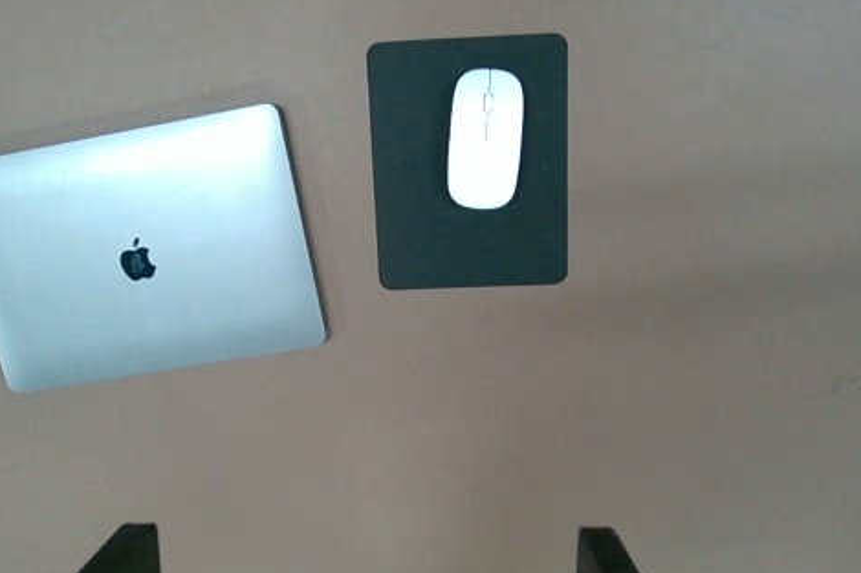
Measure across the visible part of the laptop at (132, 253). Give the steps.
True size: about 21.3 cm
Endpoints: (109, 134), (156, 371)
Size in the image = sqrt((156 - 109)^2 + (371 - 134)^2) = 242 px
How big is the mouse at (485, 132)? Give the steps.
True size: about 11.3 cm
Endpoints: (480, 210), (490, 69)
Size in the image = sqrt((490 - 480)^2 + (210 - 69)^2) = 141 px
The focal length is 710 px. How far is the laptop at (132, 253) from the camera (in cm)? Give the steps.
Distance from the camera = focal length * true size / size in the image = 710 * 21.3 / 242 = 62.5 cm
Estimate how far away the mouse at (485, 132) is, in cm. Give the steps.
Distance from the camera = focal length * true size / size in the image = 710 * 11.3 / 141 = 56.9 cm
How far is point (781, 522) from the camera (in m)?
0.671
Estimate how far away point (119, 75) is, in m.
0.595
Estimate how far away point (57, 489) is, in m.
0.685
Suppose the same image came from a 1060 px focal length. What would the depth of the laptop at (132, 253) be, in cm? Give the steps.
Distance from the camera = focal length * true size / size in the image = 1060 * 21.3 / 242 = 93.3 cm
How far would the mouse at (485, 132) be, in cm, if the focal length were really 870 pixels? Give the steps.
Distance from the camera = focal length * true size / size in the image = 870 * 11.3 / 141 = 69.7 cm
